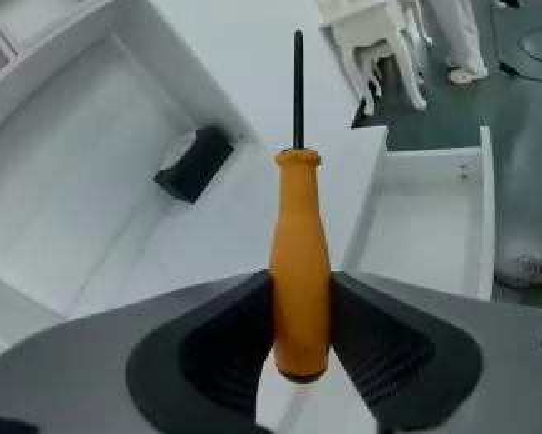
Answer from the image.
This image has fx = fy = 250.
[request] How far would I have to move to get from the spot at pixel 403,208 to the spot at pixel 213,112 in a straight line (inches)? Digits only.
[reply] 21.5
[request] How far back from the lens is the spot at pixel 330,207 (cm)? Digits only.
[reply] 41.7
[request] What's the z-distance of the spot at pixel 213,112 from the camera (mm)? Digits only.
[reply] 654
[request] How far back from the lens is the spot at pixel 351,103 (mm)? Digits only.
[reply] 1476
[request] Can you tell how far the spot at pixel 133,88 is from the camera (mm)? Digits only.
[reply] 617
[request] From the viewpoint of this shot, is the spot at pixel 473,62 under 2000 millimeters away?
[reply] Yes.
